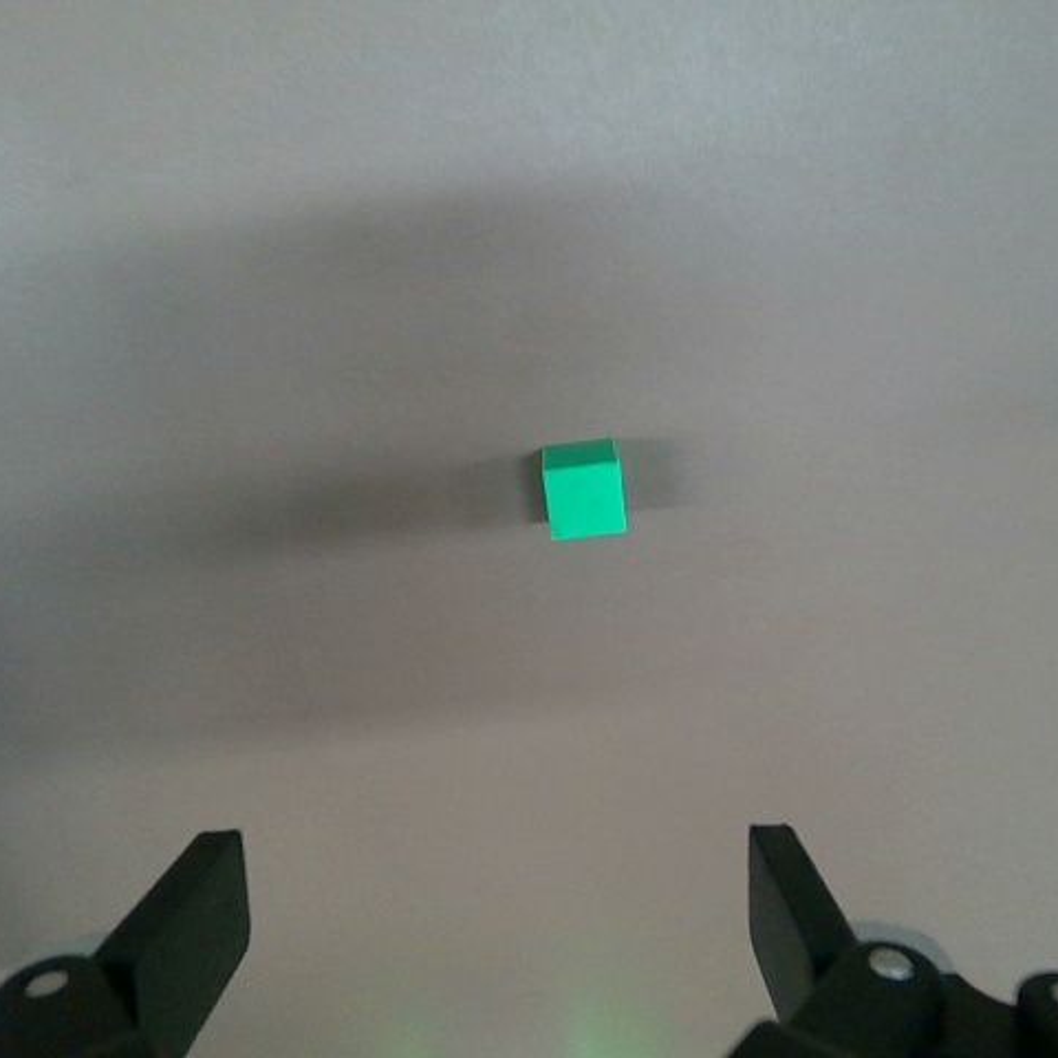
[request] What gripper opening do I need for the green cube at (583, 474)?
[reply] 4cm.
[request] What's the camera depth reading for the green cube at (583, 474)?
[reply] 38cm.
